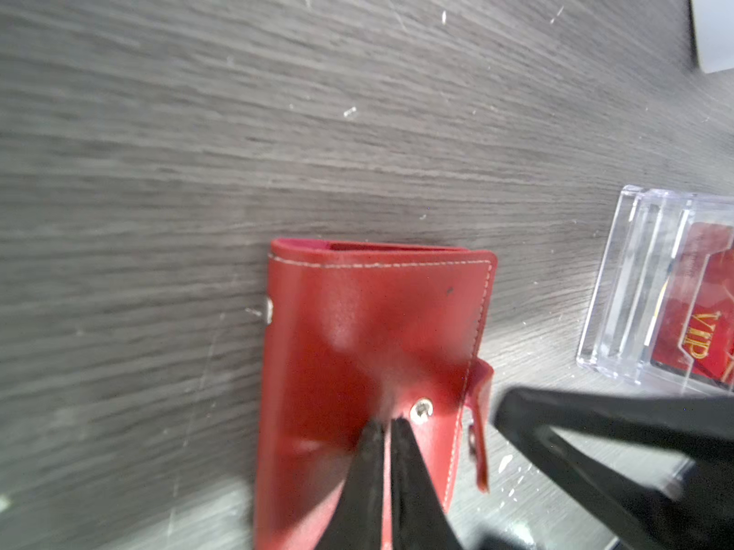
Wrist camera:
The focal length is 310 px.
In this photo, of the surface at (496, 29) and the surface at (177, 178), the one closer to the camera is the surface at (177, 178).
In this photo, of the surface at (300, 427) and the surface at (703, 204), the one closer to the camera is the surface at (300, 427).
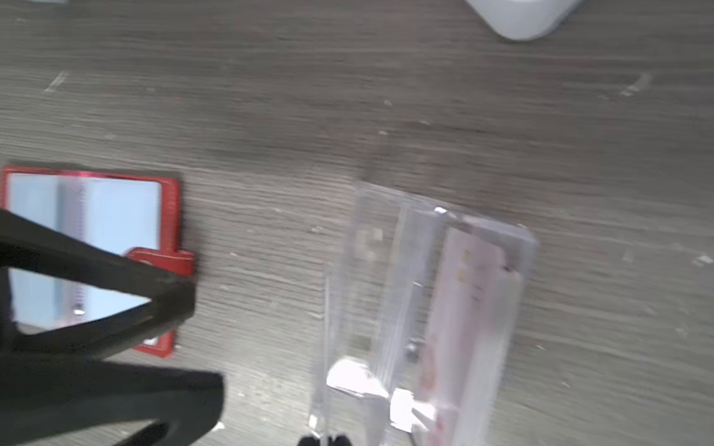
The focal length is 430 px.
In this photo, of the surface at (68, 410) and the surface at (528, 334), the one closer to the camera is the surface at (68, 410).
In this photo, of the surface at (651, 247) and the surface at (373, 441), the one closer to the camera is the surface at (651, 247).
